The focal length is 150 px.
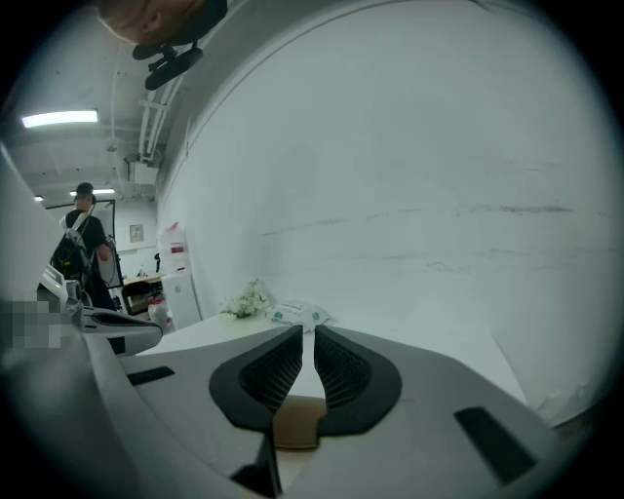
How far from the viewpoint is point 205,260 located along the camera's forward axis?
939 mm

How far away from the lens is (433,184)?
0.852 ft

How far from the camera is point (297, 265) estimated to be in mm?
486

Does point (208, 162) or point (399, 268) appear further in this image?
point (208, 162)

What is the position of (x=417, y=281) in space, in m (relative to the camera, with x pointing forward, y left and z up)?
(0.301, -0.257, -0.073)

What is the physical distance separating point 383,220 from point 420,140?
0.737 feet

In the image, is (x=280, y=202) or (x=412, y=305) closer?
(x=412, y=305)

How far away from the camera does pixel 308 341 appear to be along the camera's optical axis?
0.353 m

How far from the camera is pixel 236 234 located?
66.1 centimetres

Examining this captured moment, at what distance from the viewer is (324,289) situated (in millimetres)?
444

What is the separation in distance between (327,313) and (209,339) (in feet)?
1.260

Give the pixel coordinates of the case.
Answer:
(297, 420)

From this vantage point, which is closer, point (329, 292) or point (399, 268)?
point (399, 268)

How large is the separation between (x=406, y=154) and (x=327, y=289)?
1.399 ft

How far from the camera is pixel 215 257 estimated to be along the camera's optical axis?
0.824m

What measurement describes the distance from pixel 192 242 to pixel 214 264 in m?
0.494

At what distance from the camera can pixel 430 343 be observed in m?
0.282

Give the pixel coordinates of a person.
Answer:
(80, 249)

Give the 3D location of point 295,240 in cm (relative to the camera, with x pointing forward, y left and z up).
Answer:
(47.7, 4.6, 3.4)
